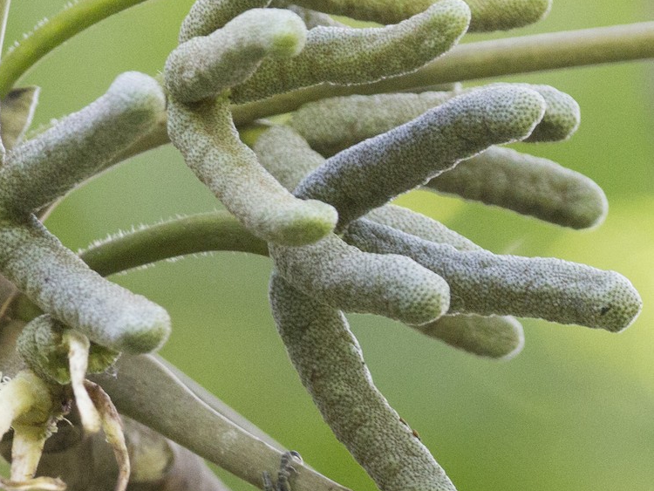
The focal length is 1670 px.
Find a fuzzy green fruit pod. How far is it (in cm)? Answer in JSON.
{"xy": [514, 282], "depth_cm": 28.9}
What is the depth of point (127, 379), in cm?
32.8
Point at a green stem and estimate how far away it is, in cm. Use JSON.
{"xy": [117, 2], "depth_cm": 33.6}
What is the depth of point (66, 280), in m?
0.286
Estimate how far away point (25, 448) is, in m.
0.301
